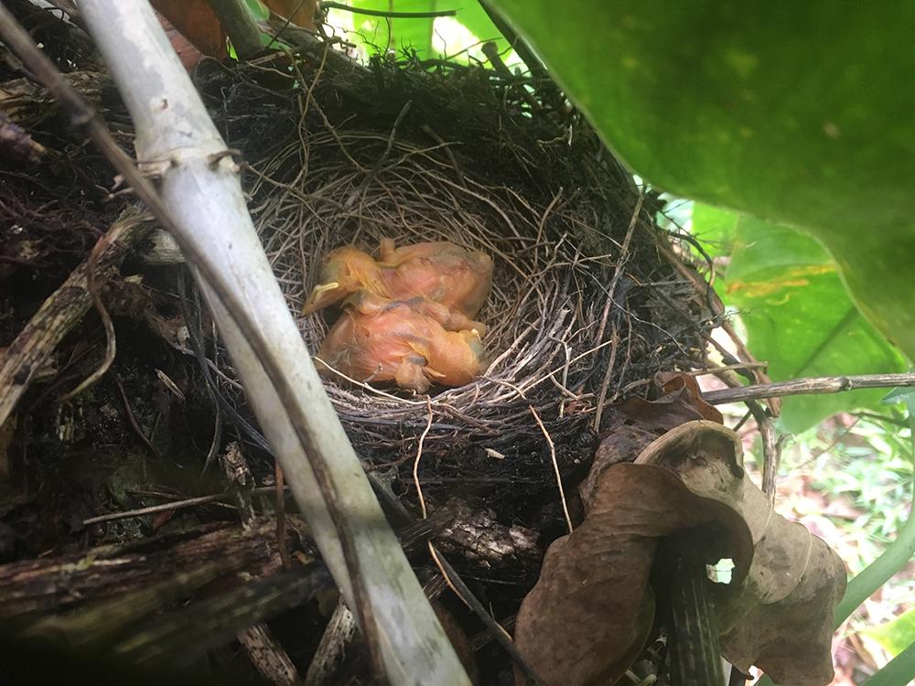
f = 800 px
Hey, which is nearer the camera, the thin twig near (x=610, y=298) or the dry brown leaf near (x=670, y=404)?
Going with the dry brown leaf.

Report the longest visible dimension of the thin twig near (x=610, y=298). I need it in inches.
My estimate is 3.0 inches.

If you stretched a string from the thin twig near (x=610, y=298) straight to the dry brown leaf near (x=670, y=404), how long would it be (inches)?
It comes to 1.9 inches.

